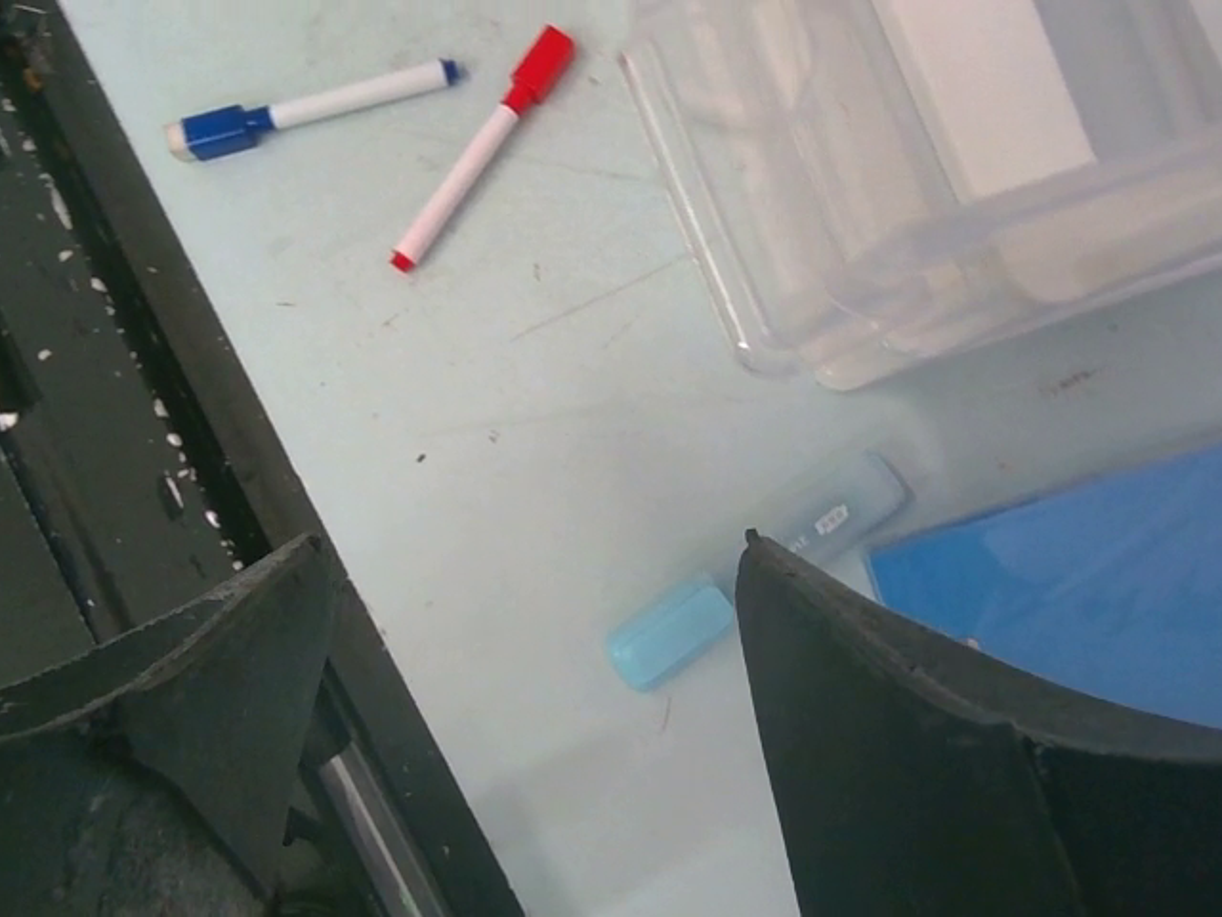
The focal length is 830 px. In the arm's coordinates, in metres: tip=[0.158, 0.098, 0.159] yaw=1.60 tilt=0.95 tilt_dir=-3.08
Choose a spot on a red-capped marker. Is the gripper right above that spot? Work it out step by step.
Red-capped marker: at (548, 58)
Where the gripper would land: (553, 530)
Offset right in the image ≈ -0.002 m
Offset up in the image ≈ 0.172 m
Image right, in the arm's axes = (cos(yaw), sin(yaw)) = (cos(1.60), sin(1.60)) = (-0.029, 1.000)
Image up, in the arm's axes = (-sin(yaw), cos(yaw)) = (-1.000, -0.029)
Move = offset right × image right + offset up × image up = -0.002 × (-0.029, 1.000) + 0.172 × (-1.000, -0.029) = (-0.172, -0.007) m
New position = tip + move = (0.158, 0.098) + (-0.172, -0.007) = (-0.014, 0.091) m
Length of the move = √((-0.172)² + (-0.007)²) = 0.172 m
Lined up (within 0.02 m)? 0.172 ≥ 0.02, so no
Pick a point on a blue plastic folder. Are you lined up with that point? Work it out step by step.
Blue plastic folder: at (1150, 587)
Where the gripper would land: (553, 530)
Offset right in the image ≈ 0.206 m
Offset up in the image ≈ -0.018 m
Image right, in the arm's axes = (cos(yaw), sin(yaw)) = (cos(1.60), sin(1.60)) = (-0.029, 1.000)
Image up, in the arm's axes = (-sin(yaw), cos(yaw)) = (-1.000, -0.029)
Move = offset right × image right + offset up × image up = 0.206 × (-0.029, 1.000) + (-0.018) × (-1.000, -0.029) = (0.012, 0.207) m
New position = tip + move = (0.158, 0.098) + (0.012, 0.207) = (0.170, 0.305) m
Length of the move = √(0.012² + 0.207²) = 0.207 m
Lined up (within 0.02 m)? 0.207 ≥ 0.02, so no
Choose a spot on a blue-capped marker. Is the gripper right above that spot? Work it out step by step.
Blue-capped marker: at (222, 132)
Where the gripper would land: (553, 530)
Offset right in the image ≈ -0.123 m
Offset up in the image ≈ 0.147 m
Image right, in the arm's axes = (cos(yaw), sin(yaw)) = (cos(1.60), sin(1.60)) = (-0.029, 1.000)
Image up, in the arm's axes = (-sin(yaw), cos(yaw)) = (-1.000, -0.029)
Move = offset right × image right + offset up × image up = -0.123 × (-0.029, 1.000) + 0.147 × (-1.000, -0.029) = (-0.143, -0.127) m
New position = tip + move = (0.158, 0.098) + (-0.143, -0.127) = (0.015, -0.029) m
Length of the move = √((-0.143)² + (-0.127)²) = 0.191 m
Lined up (within 0.02 m)? 0.191 ≥ 0.02, so no
